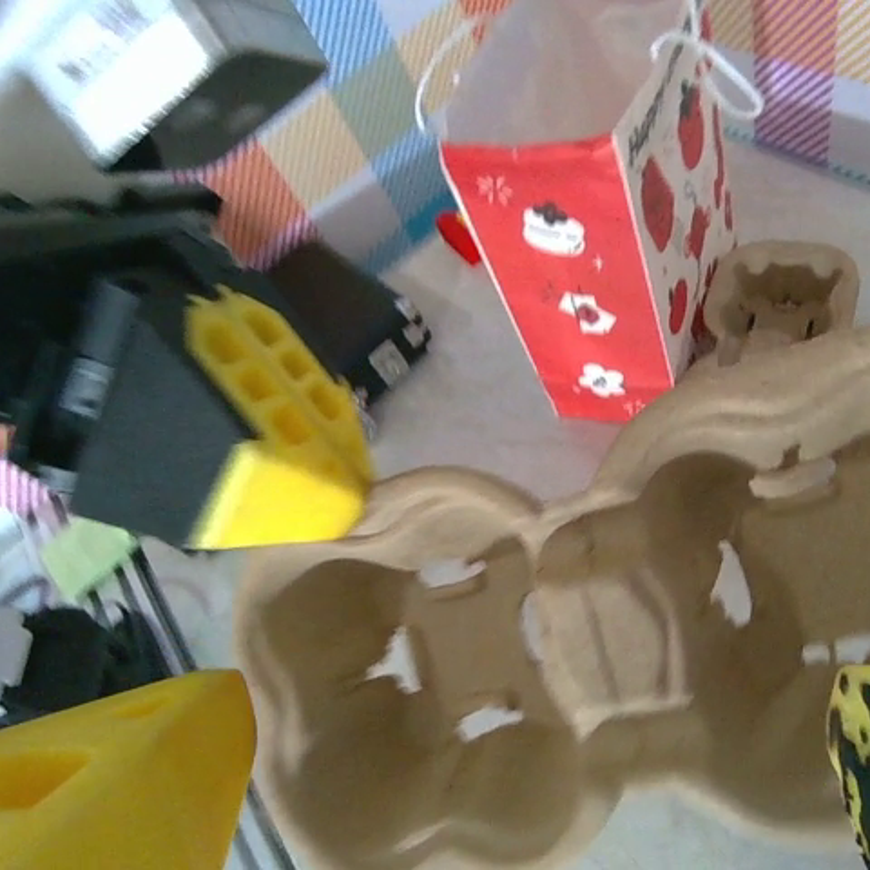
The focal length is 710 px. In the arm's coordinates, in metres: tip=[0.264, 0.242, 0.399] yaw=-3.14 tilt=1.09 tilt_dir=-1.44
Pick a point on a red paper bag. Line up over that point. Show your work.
Red paper bag: at (609, 236)
Where the gripper would land: (634, 805)
Offset right in the picture ≈ -0.001 m
Offset up in the picture ≈ 0.312 m
Picture right, in the arm's axes = (cos(yaw), sin(yaw)) = (cos(-3.14), sin(-3.14)) = (-1.000, -0.002)
Picture up, in the arm's axes = (-sin(yaw), cos(yaw)) = (0.002, -1.000)
Move = offset right × picture right + offset up × picture up = -0.001 × (-1.000, -0.002) + 0.312 × (0.002, -1.000) = (0.002, -0.312) m
New position = tip + move = (0.264, 0.242) + (0.002, -0.312) = (0.266, -0.070) m
Length of the move = √(0.002² + (-0.312)²) = 0.312 m
Already lined up (within 0.02 m)? 0.312 ≥ 0.02, so no
